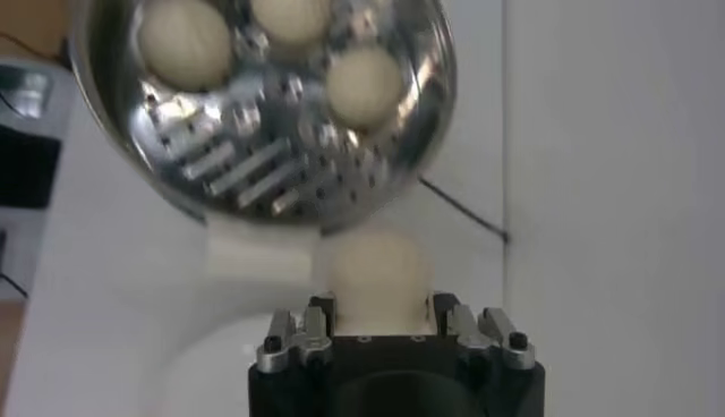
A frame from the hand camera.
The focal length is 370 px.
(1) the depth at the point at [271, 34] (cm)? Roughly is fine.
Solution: 35 centimetres
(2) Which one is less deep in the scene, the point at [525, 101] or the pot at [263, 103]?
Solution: the pot at [263, 103]
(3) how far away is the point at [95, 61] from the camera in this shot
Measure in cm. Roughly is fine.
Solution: 28 centimetres
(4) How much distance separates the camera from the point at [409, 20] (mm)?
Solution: 359 millimetres
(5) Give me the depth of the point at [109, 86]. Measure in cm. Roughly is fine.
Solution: 30 centimetres
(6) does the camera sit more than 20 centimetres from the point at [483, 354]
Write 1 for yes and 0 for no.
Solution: 0
